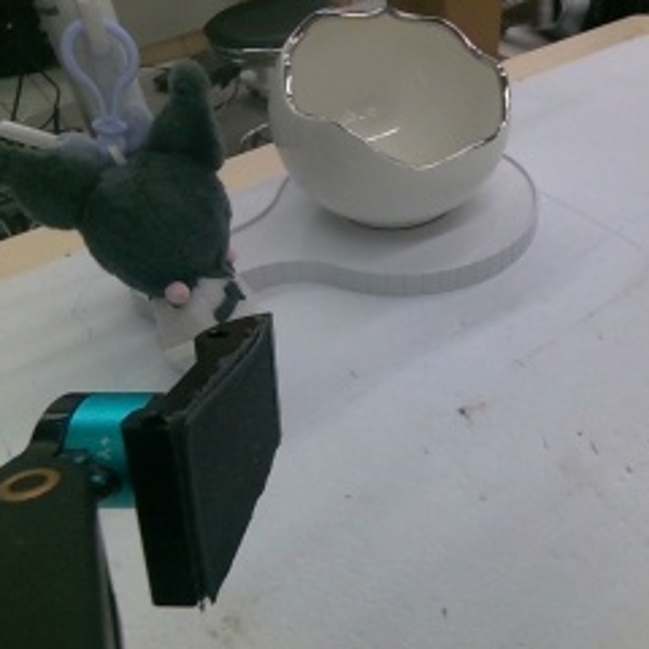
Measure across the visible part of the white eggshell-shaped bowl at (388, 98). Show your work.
Actual span ≈ 12.8 cm
Edge pixels: (271, 117), (507, 117)
Apparent span = 507 − 271 = 236 px
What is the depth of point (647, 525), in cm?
22.8
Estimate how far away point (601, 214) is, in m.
0.379
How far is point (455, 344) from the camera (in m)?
0.300
